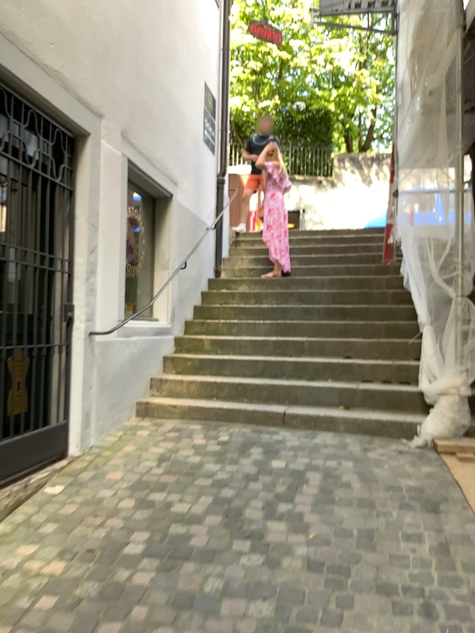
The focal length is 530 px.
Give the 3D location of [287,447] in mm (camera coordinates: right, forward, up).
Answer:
(324, 3553, -888)

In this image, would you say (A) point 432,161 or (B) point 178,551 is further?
(A) point 432,161

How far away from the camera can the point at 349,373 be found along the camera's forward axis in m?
4.55

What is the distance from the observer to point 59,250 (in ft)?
11.4

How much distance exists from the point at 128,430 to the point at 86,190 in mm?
1756

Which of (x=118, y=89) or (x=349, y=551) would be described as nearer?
(x=349, y=551)

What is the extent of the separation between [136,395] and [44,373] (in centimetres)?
118

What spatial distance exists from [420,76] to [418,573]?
334 centimetres

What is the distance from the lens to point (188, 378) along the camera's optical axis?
479cm

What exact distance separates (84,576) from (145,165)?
3.46 meters

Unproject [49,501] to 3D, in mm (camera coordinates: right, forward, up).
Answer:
(-1009, 2840, -1000)

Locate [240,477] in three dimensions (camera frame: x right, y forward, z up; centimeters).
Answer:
(1, 310, -95)

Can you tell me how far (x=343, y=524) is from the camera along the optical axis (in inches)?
101

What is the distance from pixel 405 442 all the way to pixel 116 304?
92.1 inches

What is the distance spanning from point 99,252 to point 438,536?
269 cm

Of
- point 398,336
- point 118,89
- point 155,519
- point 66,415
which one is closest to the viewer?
point 155,519

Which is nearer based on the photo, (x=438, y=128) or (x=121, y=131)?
(x=438, y=128)

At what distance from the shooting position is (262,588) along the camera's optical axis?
209 cm

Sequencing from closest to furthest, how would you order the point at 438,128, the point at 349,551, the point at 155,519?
the point at 349,551, the point at 155,519, the point at 438,128

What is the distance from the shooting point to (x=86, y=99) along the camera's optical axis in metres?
3.46

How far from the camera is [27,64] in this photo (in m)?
2.85

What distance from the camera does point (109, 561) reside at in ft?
7.51

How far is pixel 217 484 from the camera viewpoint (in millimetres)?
3004
